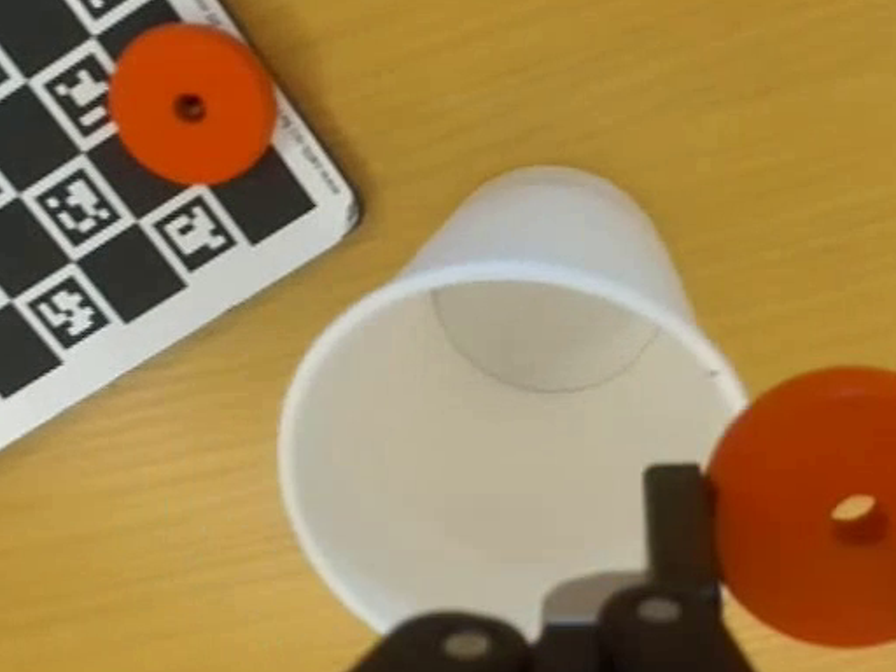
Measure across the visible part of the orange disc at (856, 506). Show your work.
True span ≈ 3.6 cm
Edge pixels: (842, 368), (871, 647)
Apparent span = √((871 − 842)² + (647 − 368)²) = 281 px
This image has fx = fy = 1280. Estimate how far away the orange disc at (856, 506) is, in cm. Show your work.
Depth = focal length × true span ÷ apparent span = 1280 × 3.6 ÷ 281 = 16.4 cm
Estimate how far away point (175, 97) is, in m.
0.296
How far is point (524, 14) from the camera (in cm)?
30.5
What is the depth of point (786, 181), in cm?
32.2
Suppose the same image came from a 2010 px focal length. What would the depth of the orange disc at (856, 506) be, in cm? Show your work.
Depth = focal length × true span ÷ apparent span = 2010 × 3.6 ÷ 281 = 25.8 cm
